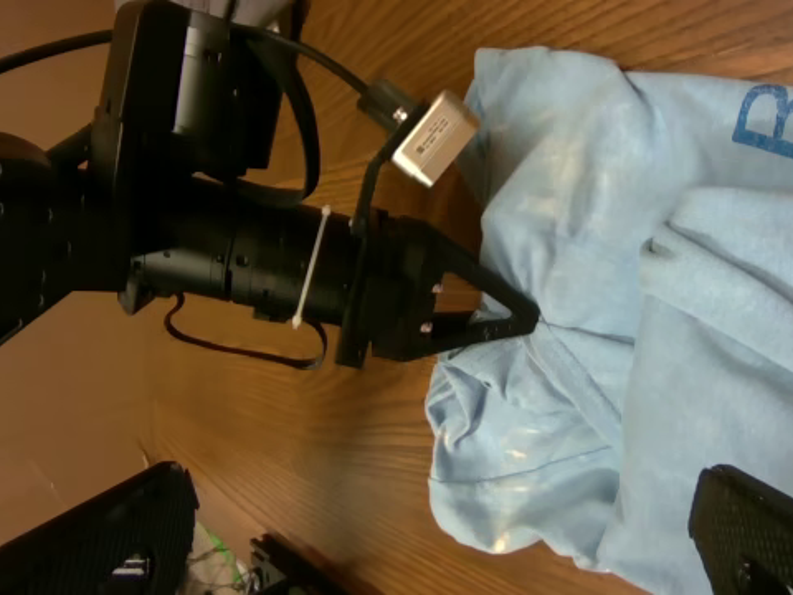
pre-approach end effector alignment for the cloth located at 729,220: 10.7 centimeters to the right and 1.3 centimeters up
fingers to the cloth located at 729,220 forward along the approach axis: 12.4 centimeters
